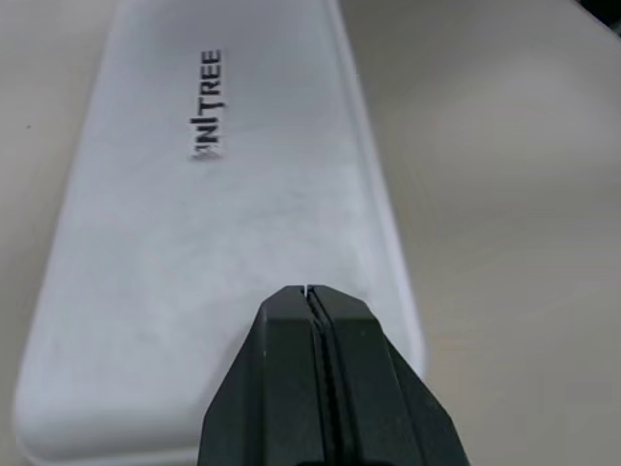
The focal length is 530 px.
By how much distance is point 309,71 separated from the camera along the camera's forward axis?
141 millimetres

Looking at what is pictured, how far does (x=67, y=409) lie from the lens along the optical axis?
3.53 inches

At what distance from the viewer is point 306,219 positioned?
0.111 metres

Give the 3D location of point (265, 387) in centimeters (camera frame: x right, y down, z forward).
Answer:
(-0.6, 1.9, 6.3)

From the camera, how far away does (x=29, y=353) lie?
0.328ft

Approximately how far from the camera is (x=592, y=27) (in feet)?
0.622

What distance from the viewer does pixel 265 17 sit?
0.157 m

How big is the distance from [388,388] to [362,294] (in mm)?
36

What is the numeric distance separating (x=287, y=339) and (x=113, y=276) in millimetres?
53

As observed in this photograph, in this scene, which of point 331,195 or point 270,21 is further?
point 270,21

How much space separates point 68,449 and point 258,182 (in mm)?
67

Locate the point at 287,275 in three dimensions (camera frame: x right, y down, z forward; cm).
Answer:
(-0.5, 0.8, 10.2)

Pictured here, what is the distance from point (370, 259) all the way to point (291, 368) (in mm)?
44

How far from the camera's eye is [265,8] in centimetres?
16.1

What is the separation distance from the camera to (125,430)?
0.287 feet

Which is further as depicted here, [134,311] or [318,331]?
[134,311]

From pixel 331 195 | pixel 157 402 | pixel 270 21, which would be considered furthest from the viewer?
pixel 270 21

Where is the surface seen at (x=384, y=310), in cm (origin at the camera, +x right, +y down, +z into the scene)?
(1.3, 1.4, 9.7)

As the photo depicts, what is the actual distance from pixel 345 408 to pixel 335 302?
0.079 ft

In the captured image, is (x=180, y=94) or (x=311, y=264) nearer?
(x=311, y=264)

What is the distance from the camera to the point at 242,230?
0.363 feet

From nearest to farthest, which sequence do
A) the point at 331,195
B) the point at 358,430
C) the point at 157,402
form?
the point at 358,430 < the point at 157,402 < the point at 331,195

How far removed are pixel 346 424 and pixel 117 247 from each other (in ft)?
0.234
